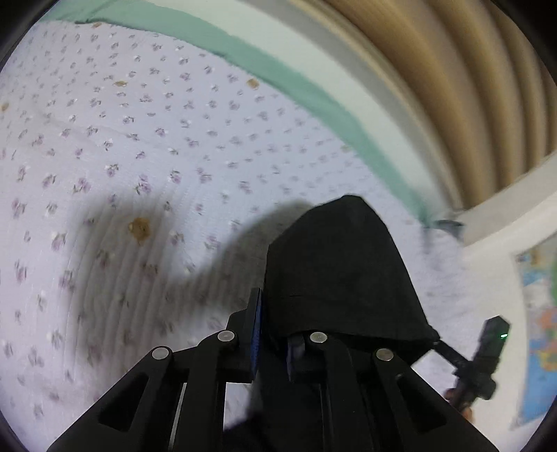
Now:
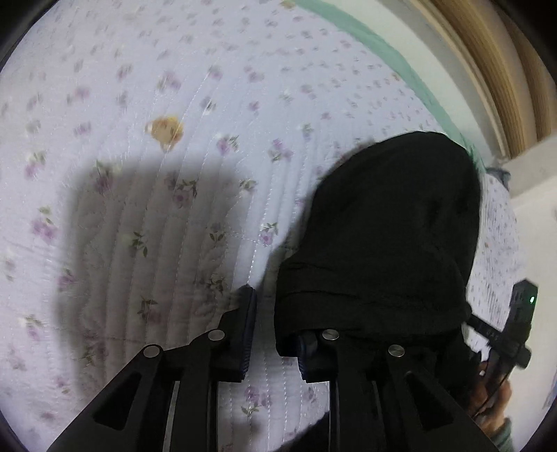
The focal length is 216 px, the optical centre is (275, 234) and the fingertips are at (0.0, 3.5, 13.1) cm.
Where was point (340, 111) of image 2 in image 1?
[270, 201]
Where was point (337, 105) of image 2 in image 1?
[269, 195]
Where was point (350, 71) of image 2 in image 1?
[296, 151]
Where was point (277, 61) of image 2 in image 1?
[228, 154]
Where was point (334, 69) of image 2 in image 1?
[281, 152]
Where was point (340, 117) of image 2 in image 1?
[268, 208]
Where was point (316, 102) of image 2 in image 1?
[249, 196]
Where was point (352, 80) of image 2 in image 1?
[295, 161]
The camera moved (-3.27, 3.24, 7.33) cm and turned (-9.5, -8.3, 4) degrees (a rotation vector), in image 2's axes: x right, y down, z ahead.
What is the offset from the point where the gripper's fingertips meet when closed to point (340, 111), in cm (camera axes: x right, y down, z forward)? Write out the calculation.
In image 1: (270, 201)
Lens distortion: too large to triangulate
Depth ≈ 17.2 cm
Right of the camera ≈ 6.1 cm
Down from the camera ≈ -11.6 cm
Offset = (right, down, depth) − fingertips = (6.1, -11.6, 17.2) − (0.0, 3.5, 13.1) = (6.1, -15.1, 4.1) cm
Between the fingers? no
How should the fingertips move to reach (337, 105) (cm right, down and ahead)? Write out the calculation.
In image 1: (269, 195)
Lens distortion: too large to triangulate
Depth ≈ 17.2 cm
Right of the camera ≈ 5.8 cm
Down from the camera ≈ -12.3 cm
Offset = (right, down, depth) − fingertips = (5.8, -12.3, 17.2) − (0.0, 3.5, 13.1) = (5.8, -15.8, 4.1) cm
Between the fingers? no
